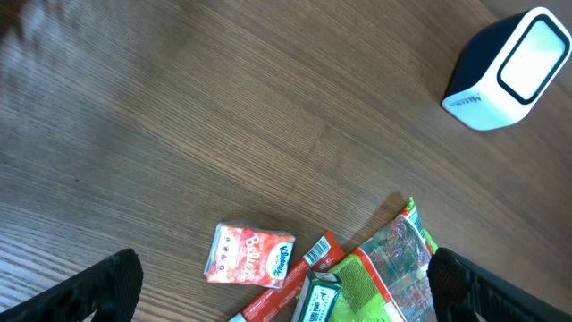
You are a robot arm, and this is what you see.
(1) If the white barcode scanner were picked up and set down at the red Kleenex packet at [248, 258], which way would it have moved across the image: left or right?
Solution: left
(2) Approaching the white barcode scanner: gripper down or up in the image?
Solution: up
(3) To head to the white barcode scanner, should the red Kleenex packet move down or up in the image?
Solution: up
